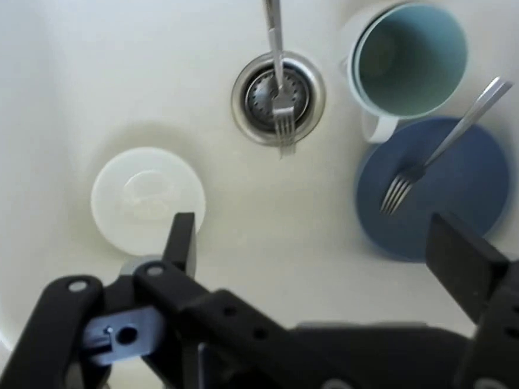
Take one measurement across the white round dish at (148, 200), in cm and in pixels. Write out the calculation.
Real size ≈ 13.7 cm
Opposite edges: (98, 227), (194, 171)
Apparent size = sqrt((194 - 98)^2 + (227 - 171)^2) = 111 px
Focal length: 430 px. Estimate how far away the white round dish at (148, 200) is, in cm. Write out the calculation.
Distance = focal length * real size / apparent size = 430 * 13.7 / 111 = 53.1 cm
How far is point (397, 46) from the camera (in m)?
0.450
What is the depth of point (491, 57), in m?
0.490
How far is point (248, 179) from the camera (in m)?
0.555
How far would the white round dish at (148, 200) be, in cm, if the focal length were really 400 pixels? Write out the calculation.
Distance = focal length * real size / apparent size = 400 * 13.7 / 111 = 49.4 cm
